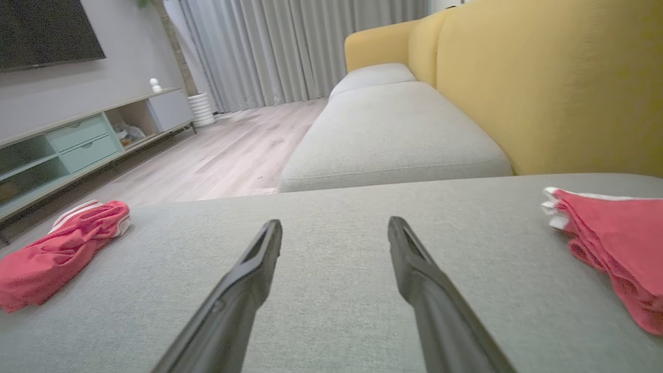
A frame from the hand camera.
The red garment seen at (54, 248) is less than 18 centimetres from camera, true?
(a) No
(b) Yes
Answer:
a
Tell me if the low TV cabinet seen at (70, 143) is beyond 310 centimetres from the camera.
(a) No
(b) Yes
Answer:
a
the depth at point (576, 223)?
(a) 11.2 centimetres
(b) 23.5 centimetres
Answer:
b
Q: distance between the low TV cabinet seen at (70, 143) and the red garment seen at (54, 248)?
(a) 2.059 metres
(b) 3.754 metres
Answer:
a
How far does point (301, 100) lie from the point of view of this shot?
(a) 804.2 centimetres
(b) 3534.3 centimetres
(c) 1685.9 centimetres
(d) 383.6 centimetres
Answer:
d
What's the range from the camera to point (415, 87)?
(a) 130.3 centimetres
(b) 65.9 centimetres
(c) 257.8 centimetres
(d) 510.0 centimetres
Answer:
a
